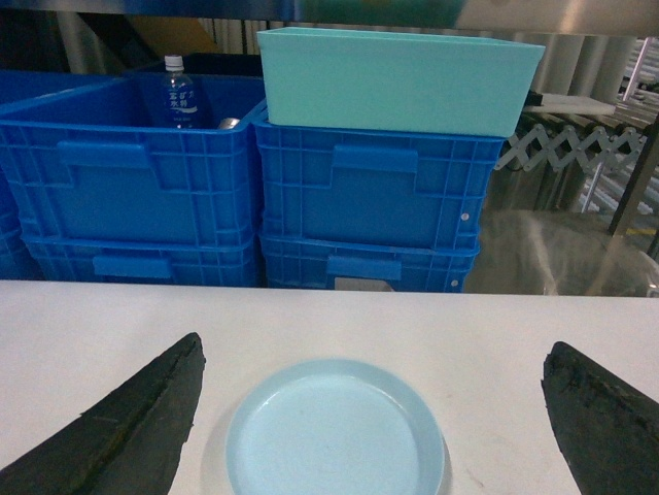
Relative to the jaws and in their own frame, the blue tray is 0.011 m to the left, 0.256 m down and 0.164 m forward.
